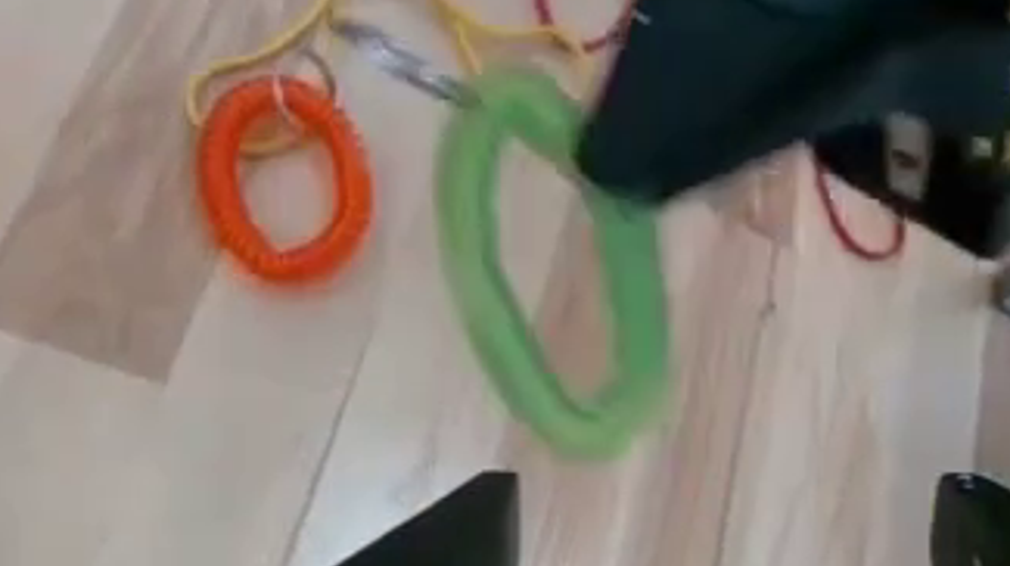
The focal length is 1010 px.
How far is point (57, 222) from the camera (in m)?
0.246
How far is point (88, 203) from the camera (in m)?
0.250
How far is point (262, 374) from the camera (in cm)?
26.0
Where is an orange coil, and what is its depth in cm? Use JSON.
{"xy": [303, 262], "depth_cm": 26.5}
